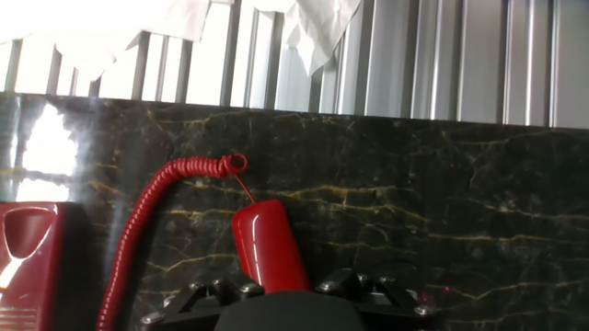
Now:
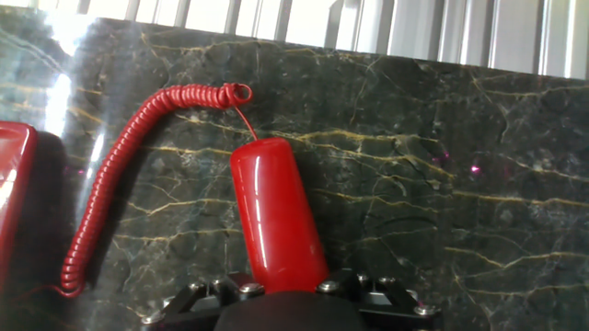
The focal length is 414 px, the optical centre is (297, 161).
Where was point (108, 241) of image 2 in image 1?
[132, 297]
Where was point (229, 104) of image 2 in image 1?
[227, 173]
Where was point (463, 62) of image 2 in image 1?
[432, 116]
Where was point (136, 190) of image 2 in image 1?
[153, 251]
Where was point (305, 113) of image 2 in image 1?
[295, 172]
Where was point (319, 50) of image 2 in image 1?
[304, 114]
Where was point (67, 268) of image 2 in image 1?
[101, 324]
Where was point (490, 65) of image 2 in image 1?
[458, 117]
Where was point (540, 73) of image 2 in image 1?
[503, 121]
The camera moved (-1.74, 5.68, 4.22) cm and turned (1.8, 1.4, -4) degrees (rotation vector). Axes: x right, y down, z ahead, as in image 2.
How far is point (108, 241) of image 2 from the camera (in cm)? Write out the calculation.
Match in image 1: (132, 297)
Lens distortion: small
Corrected for the turn = (132, 297) rotated by (-1.8, -1.4, 4) degrees = (109, 301)
Parallax in y = 301 - 241 = 60 px
Pixels from centre = 301 - 161 = 140 px
Depth = (focal length * move down - pixels from centre * move ahead) / parallax = (414 * 5.68 - 140 * 4.22) / 60 = (2351.52 - 590.8) / 60 = 1760.72 / 60 = 29.3 cm
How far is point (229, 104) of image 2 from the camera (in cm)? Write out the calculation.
Match in image 1: (227, 173)
Lens distortion: small
Corrected for the turn = (227, 173) rotated by (-1.8, -1.4, 4) degrees = (215, 181)
Parallax in y = 181 - 104 = 77 px
Pixels from centre = 181 - 161 = 20 px
Depth = (focal length * move down - pixels from centre * move ahead) / parallax = (414 * 5.68 - 20 * 4.22) / 77 = (2351.52 - 84.4) / 77 = 2267.12 / 77 = 29.4 cm
